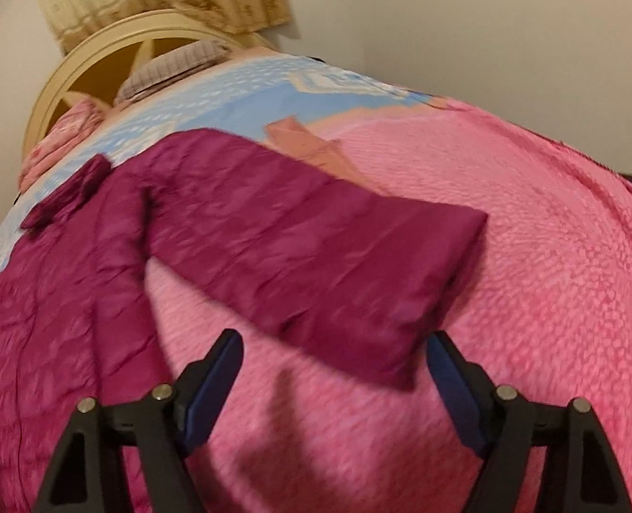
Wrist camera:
greater camera distance (the spot at (249, 61), the spot at (431, 168)): the spot at (249, 61)
dist the spot at (184, 237) to the spot at (530, 151): 37cm
the spot at (110, 340) vs the spot at (294, 501) nearer camera: the spot at (294, 501)
sensor-to-spot at (184, 237) distance: 22cm
the spot at (102, 195) depth (from camera): 29cm
